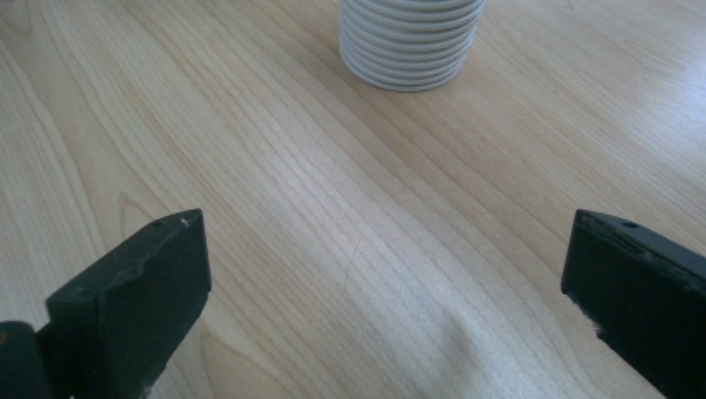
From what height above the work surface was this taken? The lens's height over the work surface is 5.5 inches.
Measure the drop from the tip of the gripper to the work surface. The fingertips are 1.5 inches off the work surface.
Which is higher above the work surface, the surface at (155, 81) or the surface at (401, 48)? The one that's higher is the surface at (401, 48).
